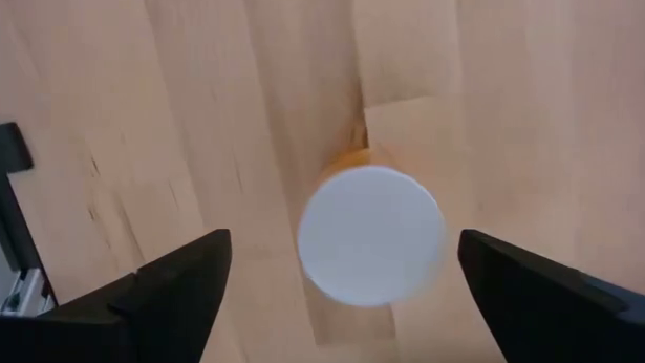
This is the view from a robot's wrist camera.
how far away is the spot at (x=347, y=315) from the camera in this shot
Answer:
The spot at (x=347, y=315) sits about 179 mm away.
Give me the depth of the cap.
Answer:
The cap sits about 95 mm away.
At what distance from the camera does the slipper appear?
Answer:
No slipper in view, so I can't say.
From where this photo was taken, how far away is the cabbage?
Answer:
There isn't a cabbage in this view.
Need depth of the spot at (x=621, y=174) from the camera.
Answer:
Maybe 155 mm.
